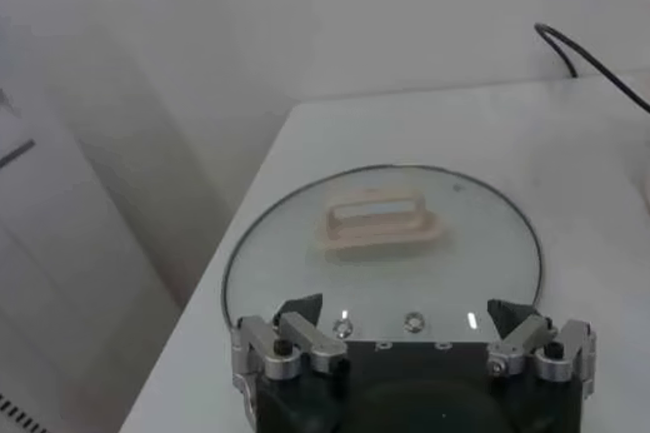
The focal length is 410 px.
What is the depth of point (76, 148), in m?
0.579
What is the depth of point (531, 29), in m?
0.610
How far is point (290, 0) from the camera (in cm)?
58.5
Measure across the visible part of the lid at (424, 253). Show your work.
Real span ≈ 28.4 cm
Edges: (233, 253), (540, 253)
Apparent span = 540 − 233 = 307 px
